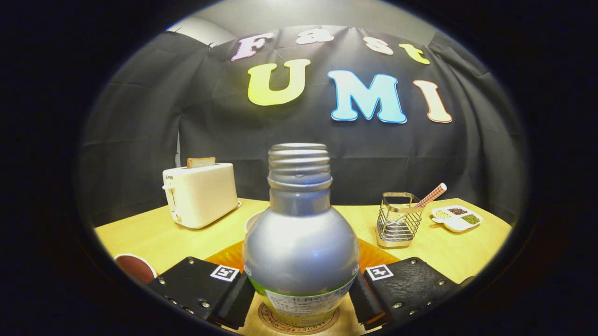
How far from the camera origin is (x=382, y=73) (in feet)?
1.674

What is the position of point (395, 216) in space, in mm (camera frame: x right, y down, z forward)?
(185, 98, 255)

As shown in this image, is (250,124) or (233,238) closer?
(233,238)

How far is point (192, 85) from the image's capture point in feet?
2.270

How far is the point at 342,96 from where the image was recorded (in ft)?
1.824

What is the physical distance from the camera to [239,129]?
641 millimetres

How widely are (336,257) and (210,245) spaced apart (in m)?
0.288

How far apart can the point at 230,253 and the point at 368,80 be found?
31.53 inches

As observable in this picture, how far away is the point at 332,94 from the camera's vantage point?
0.563m

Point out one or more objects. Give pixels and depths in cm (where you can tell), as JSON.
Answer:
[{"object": "cup", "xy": [135, 266]}, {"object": "round coaster", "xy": [300, 330]}, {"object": "toaster", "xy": [200, 194], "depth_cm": 30.1}, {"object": "bottle", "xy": [301, 241], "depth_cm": 6.7}]

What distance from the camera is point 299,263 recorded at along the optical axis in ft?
0.198

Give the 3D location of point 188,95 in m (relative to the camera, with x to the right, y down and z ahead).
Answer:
(-0.804, -0.631, 0.701)

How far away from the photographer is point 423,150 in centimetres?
51.2

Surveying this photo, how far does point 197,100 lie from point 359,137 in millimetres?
971

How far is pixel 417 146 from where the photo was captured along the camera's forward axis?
516 mm

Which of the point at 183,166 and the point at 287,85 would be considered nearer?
the point at 287,85

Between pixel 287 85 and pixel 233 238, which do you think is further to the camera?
pixel 287 85

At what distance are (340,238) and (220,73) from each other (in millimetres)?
1093
